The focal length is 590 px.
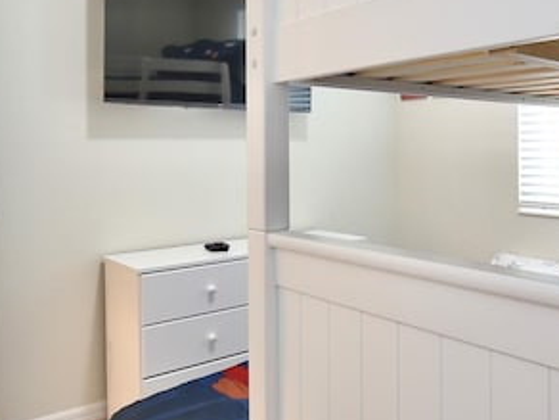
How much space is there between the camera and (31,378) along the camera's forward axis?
2.63 meters

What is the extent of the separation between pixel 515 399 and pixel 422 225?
3.24 m

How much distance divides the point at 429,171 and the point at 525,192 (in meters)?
0.69

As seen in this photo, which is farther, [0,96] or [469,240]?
[469,240]

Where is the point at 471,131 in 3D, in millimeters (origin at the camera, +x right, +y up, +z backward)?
(1180, 484, -3539)

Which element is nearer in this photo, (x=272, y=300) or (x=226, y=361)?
(x=272, y=300)

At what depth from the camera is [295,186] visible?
3552mm

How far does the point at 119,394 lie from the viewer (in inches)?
106

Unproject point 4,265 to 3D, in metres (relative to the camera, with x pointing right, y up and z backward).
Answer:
(-1.11, -0.21, -2.53)

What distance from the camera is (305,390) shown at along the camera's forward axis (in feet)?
3.67

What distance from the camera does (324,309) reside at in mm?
1062

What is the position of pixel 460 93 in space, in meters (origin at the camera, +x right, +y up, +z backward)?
(0.46, 0.30, -1.47)

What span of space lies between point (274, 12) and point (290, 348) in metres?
0.63

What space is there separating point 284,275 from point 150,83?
1.80 meters

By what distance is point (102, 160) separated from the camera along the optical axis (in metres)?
2.73

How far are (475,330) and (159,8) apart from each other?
2.31m

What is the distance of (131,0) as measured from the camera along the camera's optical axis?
2.59 m

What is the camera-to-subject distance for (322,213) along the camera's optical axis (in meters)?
3.71

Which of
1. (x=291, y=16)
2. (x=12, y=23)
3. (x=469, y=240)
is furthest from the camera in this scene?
(x=469, y=240)

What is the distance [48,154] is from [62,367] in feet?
3.01

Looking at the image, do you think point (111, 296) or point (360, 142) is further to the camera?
point (360, 142)

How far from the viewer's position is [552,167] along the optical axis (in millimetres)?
3152

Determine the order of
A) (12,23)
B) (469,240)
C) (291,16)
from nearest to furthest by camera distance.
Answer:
(291,16) < (12,23) < (469,240)
